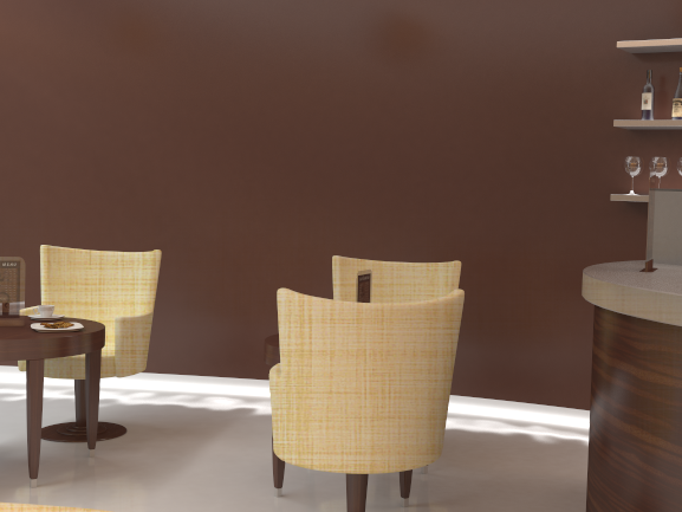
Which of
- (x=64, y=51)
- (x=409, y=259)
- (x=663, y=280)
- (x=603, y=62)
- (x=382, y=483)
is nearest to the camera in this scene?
(x=663, y=280)

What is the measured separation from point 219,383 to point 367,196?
1664 mm

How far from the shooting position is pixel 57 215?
287 inches

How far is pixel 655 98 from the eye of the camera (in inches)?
235

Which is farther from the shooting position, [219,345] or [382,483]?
[219,345]

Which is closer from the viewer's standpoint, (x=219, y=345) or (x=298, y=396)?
(x=298, y=396)

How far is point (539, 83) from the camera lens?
20.8 feet

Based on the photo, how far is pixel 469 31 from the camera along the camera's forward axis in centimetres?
651

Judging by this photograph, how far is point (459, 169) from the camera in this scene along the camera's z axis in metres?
6.58

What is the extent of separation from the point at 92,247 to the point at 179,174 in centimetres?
79

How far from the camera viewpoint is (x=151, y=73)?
712cm

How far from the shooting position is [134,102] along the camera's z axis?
7.16 meters

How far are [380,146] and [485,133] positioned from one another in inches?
27.6

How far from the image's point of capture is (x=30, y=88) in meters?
7.27

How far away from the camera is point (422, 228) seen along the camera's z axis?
669 centimetres

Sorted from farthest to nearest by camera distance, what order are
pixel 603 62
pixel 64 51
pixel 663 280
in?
pixel 64 51
pixel 603 62
pixel 663 280

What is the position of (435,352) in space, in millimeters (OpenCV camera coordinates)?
(354, 362, 3905)

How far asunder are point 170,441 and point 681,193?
2.99 metres

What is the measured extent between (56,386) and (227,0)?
283cm

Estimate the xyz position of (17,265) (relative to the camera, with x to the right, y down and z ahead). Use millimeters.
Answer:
(-1552, 44, 5178)

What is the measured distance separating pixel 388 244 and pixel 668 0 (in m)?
2.28

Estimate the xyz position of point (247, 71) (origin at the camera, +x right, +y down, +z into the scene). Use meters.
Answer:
(-0.61, -1.22, 6.98)

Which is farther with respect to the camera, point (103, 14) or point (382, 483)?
point (103, 14)
